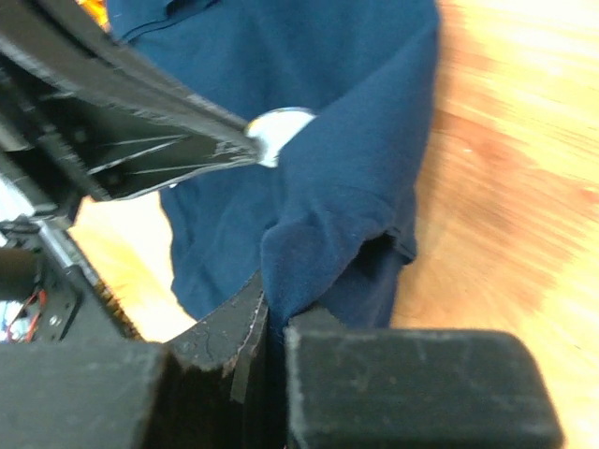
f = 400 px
Which is nearer to us in this shot, the point at (540, 200) or the point at (87, 35)?
the point at (87, 35)
What's the range from the camera to the point at (261, 79) in millimetres?
308 millimeters
how far away is the point at (426, 257) from the camera in this shot
Report lengths in millimetres.
229 millimeters
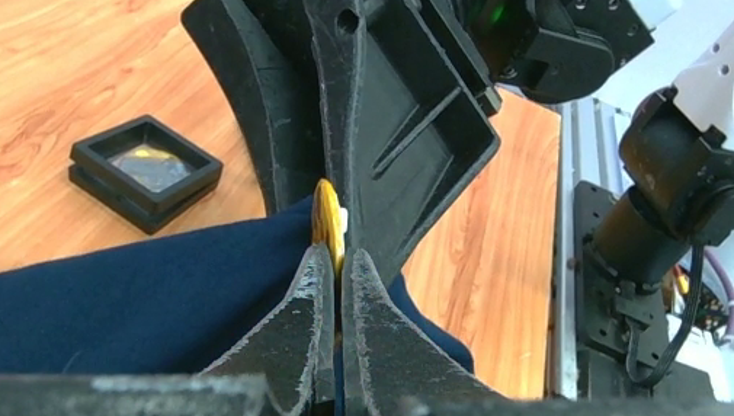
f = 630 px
Which is nearer to us in this shot, the point at (240, 268) or the point at (651, 2)?
the point at (240, 268)
What's the range from the camera to the point at (31, 95) in millimetres?
430 millimeters
how far away is the point at (391, 96) from the camera in this shot
Report lengths in millimetres.
201 millimeters
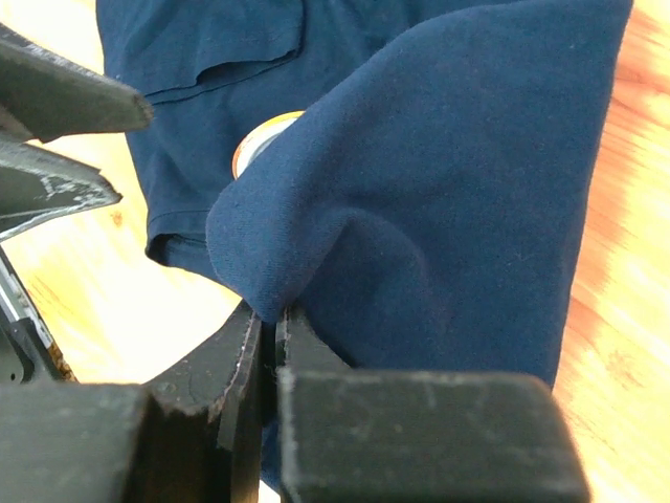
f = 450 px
Which is nearer to us in this shot, the point at (39, 236) or the point at (596, 62)?
the point at (596, 62)
What's the range from the camera to the point at (90, 298) in millimetres?
335 millimeters
how far away is the point at (601, 427) from the camera in this shot
Report lengths in millimetres.
203 millimeters
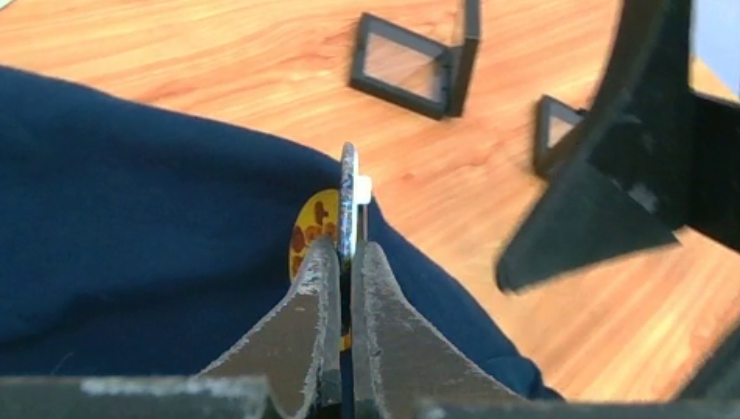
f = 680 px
Which is nearer to us in this shot, the point at (552, 327) or the point at (401, 387)?
the point at (401, 387)
What's the range from the camera to the point at (52, 259) in millimetres?
273 millimeters
how far away is the point at (664, 154) from the camera in this shot
Report lengths in millimetres.
224 millimeters
